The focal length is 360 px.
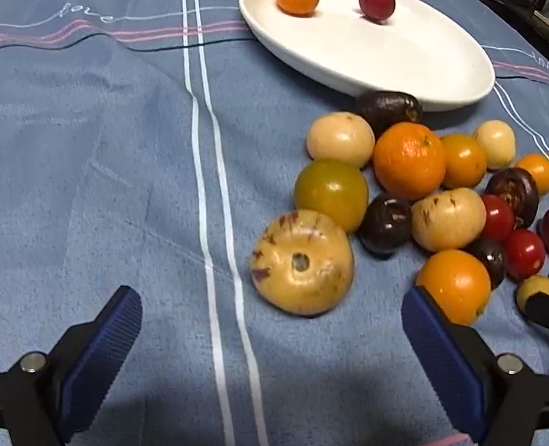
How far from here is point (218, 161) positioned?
20.0 cm

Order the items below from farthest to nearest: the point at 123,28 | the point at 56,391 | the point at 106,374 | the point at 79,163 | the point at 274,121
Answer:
the point at 123,28, the point at 274,121, the point at 79,163, the point at 106,374, the point at 56,391

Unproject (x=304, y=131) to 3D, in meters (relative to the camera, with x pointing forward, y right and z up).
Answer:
(0.234, 0.020, 0.060)

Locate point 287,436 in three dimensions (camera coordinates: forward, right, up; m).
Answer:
(0.125, 0.005, -0.084)

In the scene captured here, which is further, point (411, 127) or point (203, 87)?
point (203, 87)

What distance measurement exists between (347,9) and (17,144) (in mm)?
355

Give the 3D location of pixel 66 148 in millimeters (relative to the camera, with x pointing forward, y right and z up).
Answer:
(194, -129, 44)

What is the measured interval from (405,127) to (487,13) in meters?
0.490

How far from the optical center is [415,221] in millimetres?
177

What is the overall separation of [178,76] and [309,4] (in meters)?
0.159

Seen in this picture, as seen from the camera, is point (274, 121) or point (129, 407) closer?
point (129, 407)

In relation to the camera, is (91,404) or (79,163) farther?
(79,163)

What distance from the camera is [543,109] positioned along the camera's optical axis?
31.4 centimetres

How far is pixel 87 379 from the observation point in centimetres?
7.4

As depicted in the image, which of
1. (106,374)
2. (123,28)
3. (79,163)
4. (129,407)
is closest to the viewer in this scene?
(106,374)

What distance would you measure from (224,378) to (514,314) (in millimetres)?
165

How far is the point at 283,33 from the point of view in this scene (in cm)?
29.6

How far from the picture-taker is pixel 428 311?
0.322ft

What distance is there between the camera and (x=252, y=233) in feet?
0.598

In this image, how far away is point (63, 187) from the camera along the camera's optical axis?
0.583 feet

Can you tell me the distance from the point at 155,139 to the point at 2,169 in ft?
0.343

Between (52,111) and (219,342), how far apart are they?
0.635ft

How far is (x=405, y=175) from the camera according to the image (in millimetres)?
192
